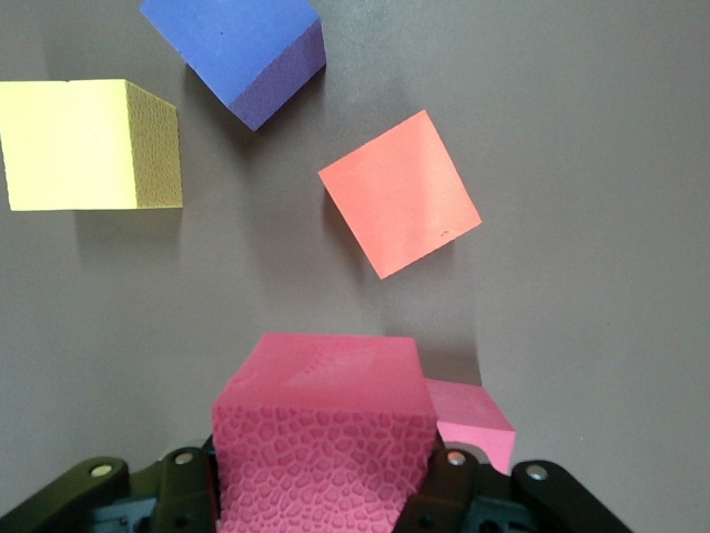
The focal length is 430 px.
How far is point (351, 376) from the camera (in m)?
0.132
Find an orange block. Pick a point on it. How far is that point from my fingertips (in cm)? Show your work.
Where the fingertips would meet: at (331, 434), depth ≈ 16.4 cm
Orange block: at (399, 207), depth ≈ 21.2 cm
Forward = object depth - fingertip depth = 21.2 - 16.4 = 4.8 cm
Right of the fingertips ≈ 3.1 cm
Down from the fingertips ≈ -9.4 cm
Total distance = √(forward² + right² + down²) = √(4.8² + 3.1² + (-9.4)²) = 11.0 cm
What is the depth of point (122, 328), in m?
0.279
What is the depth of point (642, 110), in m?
0.265
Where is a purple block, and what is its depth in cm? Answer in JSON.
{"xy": [250, 50], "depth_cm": 19.9}
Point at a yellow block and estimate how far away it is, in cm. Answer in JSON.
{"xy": [89, 143], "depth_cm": 20.4}
